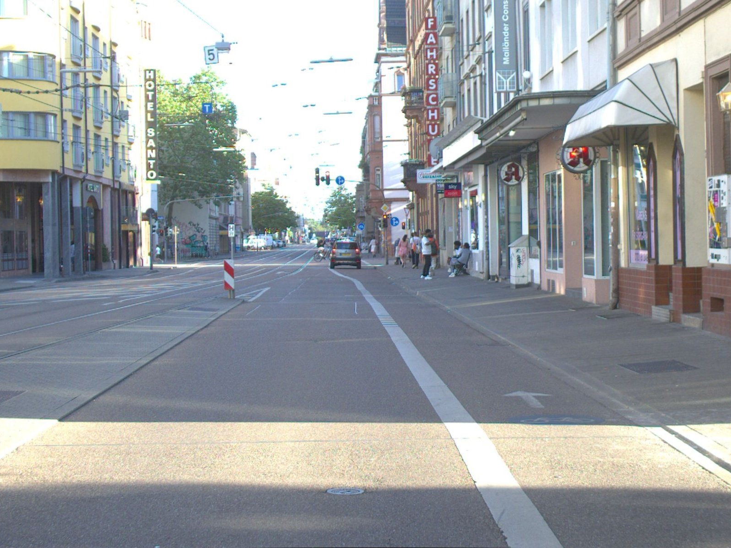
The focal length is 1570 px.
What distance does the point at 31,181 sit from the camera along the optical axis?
7189 cm

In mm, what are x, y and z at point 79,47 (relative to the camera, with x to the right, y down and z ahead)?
(-13997, -11024, 76712)

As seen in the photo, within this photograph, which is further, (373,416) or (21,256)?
(21,256)

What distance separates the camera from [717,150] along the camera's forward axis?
848 inches

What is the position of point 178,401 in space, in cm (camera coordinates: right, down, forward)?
(-173, 117, 1445)

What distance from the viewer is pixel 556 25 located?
36326mm

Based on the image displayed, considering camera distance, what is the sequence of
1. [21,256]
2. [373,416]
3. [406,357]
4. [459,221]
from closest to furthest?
[373,416]
[406,357]
[459,221]
[21,256]

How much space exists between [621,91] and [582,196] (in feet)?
21.0

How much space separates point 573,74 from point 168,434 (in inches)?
898

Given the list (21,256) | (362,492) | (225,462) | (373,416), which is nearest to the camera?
(362,492)

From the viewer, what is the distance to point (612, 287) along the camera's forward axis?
95.7 ft

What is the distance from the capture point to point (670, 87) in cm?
2185

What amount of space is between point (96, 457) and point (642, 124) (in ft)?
42.4

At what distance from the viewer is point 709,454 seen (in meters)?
10.6

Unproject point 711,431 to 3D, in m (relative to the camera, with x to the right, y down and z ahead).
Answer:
(2.56, 1.16, 11.60)

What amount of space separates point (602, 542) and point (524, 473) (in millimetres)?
2108

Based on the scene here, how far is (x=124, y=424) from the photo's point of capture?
12.7m

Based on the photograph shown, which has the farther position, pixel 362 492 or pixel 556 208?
pixel 556 208

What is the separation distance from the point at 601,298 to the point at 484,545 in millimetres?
22731

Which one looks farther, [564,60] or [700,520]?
[564,60]

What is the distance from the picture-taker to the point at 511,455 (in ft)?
34.7

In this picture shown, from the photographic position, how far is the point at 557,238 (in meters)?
36.5

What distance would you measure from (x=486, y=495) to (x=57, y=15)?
66.1 meters
